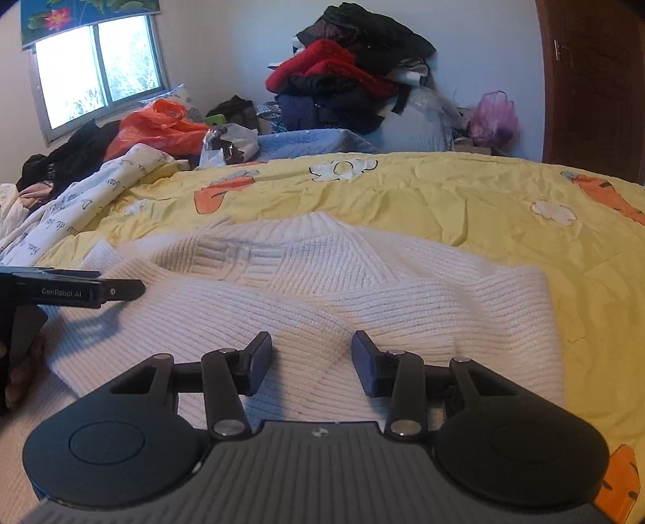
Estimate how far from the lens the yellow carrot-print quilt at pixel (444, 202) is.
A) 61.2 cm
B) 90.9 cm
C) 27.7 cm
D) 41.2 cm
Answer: C
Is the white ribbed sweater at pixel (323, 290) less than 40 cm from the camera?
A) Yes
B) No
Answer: A
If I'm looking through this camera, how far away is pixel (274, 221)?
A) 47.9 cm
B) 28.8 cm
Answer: B
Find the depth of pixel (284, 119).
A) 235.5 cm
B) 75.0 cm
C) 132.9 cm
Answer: C
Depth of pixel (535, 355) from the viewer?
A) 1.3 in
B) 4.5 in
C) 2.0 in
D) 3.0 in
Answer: B
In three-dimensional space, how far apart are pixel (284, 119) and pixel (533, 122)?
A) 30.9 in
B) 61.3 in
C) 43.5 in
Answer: B
